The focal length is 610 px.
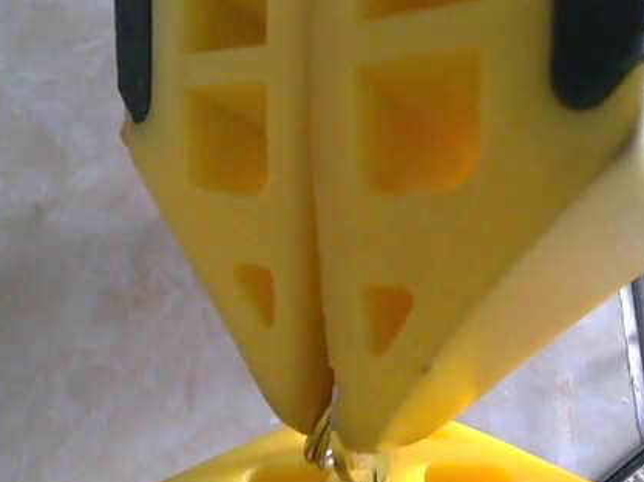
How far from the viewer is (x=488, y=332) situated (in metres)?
0.05

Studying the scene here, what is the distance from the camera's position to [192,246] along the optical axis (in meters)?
0.06

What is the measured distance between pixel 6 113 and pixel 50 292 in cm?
14.5

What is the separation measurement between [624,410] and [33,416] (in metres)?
0.31

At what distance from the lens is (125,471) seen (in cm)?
30.4

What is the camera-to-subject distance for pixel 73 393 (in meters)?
0.32

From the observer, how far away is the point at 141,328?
0.34 meters

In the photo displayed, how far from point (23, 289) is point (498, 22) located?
0.36m

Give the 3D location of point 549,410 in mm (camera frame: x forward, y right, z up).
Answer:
(321, 122, -91)

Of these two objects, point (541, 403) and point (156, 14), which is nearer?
point (156, 14)

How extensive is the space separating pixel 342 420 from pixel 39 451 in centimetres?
29.8

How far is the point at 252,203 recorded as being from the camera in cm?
5.6

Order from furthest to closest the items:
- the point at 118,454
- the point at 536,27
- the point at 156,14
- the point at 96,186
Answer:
1. the point at 96,186
2. the point at 118,454
3. the point at 156,14
4. the point at 536,27

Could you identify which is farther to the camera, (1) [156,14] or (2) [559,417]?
(2) [559,417]

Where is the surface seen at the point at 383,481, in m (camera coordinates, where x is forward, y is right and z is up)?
(0.069, 0.007, -0.027)

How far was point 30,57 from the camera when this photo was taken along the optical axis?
44.6 centimetres

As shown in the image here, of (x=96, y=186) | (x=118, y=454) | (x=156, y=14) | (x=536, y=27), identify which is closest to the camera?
(x=536, y=27)

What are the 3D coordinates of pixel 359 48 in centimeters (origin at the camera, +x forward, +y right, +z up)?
(4.7, 0.3, 1.5)

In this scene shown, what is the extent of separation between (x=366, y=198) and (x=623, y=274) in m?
0.03

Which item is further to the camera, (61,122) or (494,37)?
(61,122)

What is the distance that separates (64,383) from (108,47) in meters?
0.25

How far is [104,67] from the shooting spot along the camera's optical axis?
1.453 feet

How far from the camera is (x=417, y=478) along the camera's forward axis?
0.230 ft
